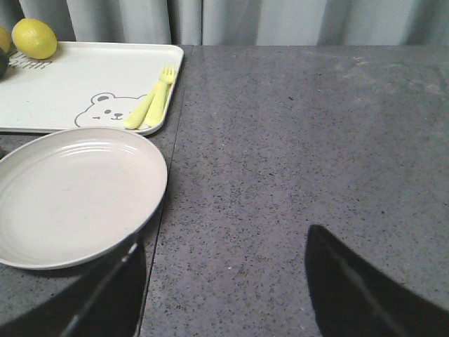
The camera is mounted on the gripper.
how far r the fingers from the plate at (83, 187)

Roughly 12.7in.

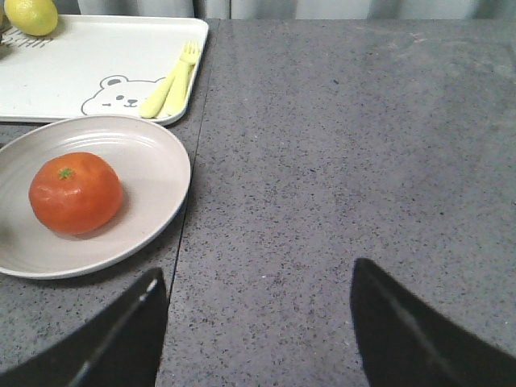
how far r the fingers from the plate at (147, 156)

Roughly 12.7in.

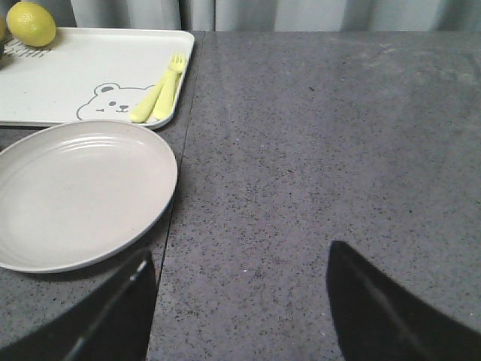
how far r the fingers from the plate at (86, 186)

Roughly 12.5in.

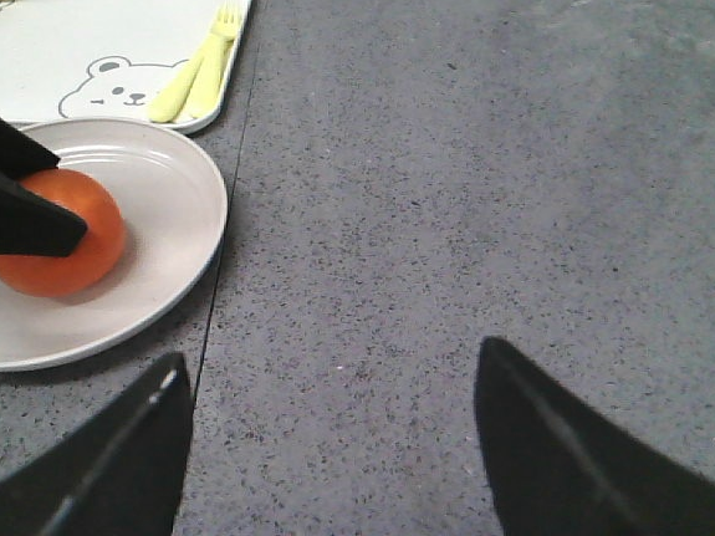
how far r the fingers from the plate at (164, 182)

Roughly 12.6in.

